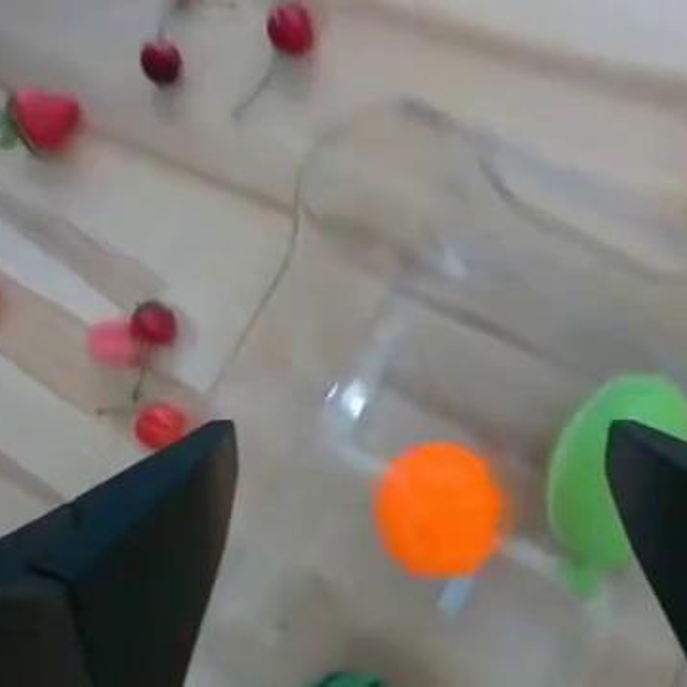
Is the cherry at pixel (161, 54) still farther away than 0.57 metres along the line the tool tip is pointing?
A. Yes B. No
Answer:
B
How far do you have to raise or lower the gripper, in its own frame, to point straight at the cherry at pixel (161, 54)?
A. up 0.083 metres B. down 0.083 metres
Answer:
A
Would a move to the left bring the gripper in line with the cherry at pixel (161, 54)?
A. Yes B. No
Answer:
A
